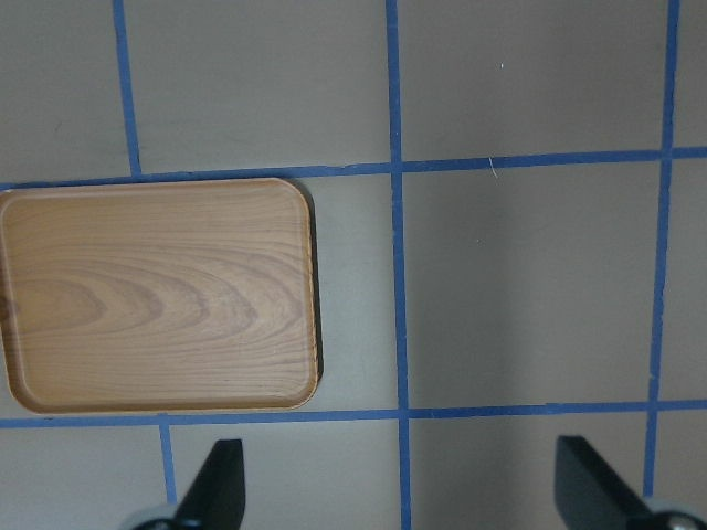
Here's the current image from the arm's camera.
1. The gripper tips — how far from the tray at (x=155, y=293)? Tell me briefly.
The tray at (x=155, y=293) is located 398 millimeters from the end effector's fingertips.
